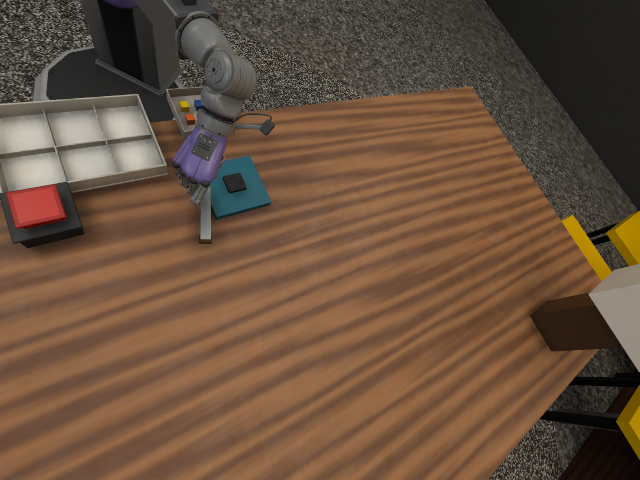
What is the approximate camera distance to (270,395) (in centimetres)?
62.6

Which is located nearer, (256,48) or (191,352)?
(191,352)

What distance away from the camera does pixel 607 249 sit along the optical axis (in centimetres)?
269.3

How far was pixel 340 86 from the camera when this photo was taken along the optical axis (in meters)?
2.208

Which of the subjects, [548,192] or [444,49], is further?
[444,49]

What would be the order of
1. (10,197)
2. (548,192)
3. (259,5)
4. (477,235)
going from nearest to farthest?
(10,197), (477,235), (259,5), (548,192)

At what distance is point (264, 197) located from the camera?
30.19 inches

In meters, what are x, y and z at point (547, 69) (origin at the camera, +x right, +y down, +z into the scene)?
(2.523, -1.891, 3.433)

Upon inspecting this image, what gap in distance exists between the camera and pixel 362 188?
0.918 meters

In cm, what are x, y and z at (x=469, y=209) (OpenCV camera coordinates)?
(51.1, -10.4, 105.8)

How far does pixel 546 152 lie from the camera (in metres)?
2.928

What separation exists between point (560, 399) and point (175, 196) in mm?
2399

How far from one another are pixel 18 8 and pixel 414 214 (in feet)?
7.137

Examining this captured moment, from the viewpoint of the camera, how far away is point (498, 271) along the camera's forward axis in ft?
3.273

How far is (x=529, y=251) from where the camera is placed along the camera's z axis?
3.582ft

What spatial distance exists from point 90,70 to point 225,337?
135.6 cm

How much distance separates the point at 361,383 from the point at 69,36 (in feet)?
7.013

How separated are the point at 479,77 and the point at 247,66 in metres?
3.244

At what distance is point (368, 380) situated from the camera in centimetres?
71.1

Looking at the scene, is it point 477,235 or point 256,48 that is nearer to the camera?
point 477,235

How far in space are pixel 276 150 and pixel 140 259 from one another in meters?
0.439

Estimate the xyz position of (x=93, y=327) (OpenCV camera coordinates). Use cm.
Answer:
(-41.1, 15.9, 56.2)

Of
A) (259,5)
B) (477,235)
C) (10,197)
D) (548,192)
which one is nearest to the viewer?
(10,197)
